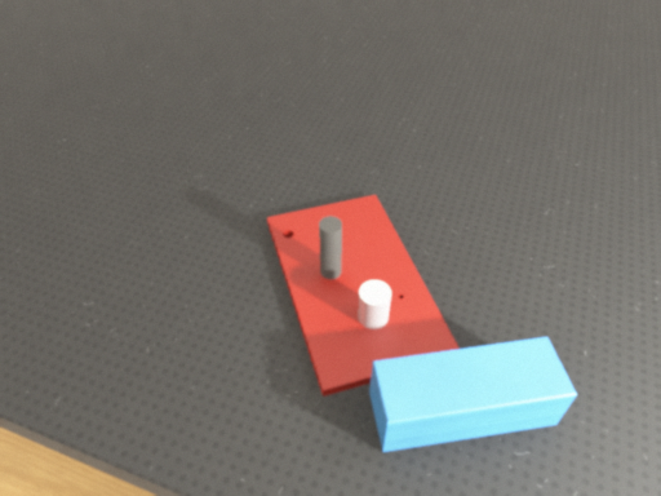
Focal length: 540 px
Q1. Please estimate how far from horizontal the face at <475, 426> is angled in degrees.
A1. 90°

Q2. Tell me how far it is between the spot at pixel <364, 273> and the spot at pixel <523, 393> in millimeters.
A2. 150 millimetres

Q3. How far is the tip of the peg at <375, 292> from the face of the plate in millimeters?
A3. 28 millimetres

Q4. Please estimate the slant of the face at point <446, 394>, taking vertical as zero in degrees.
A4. 90°

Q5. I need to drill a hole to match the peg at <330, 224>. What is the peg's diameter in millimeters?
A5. 17 millimetres

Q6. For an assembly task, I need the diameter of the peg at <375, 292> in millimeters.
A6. 22 millimetres

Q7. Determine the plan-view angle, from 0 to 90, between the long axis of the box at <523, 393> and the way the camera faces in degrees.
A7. 81°

